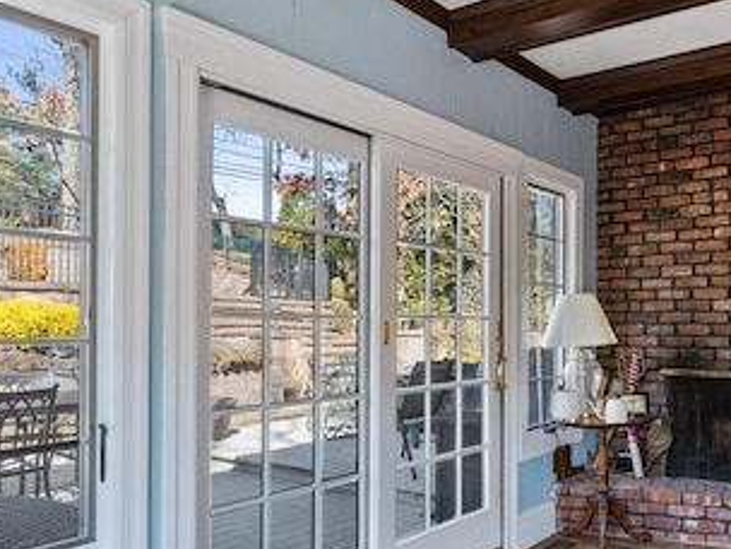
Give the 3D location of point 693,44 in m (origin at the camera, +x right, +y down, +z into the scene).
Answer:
(1.72, -1.20, 3.63)

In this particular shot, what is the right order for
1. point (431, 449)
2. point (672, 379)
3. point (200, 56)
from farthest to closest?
1. point (672, 379)
2. point (431, 449)
3. point (200, 56)

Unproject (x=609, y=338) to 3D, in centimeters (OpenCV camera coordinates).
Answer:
(130, 34, 363)

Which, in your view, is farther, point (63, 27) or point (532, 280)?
point (532, 280)

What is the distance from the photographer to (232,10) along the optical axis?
256 cm

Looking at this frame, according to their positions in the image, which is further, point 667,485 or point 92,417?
point 667,485

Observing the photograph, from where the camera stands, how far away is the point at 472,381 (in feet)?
11.7

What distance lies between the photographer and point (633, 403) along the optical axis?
12.3ft

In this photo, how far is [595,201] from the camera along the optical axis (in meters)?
4.64

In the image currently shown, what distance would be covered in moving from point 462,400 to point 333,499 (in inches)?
37.2

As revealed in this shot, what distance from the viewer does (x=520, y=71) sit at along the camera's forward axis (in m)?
3.98

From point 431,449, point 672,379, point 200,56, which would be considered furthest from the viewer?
point 672,379

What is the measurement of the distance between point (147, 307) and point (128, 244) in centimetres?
19

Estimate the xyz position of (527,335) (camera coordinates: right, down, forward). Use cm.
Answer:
(94, 36, 400)

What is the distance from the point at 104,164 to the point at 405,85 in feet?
4.81

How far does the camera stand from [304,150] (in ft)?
9.30

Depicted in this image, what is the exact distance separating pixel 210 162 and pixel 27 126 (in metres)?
0.56

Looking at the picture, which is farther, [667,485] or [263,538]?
[667,485]

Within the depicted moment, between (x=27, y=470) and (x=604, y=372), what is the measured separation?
322 centimetres

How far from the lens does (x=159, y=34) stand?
234cm

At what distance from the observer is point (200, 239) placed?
2.45 meters

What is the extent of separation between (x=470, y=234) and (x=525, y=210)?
0.52 meters

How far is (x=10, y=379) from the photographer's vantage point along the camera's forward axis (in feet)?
6.68
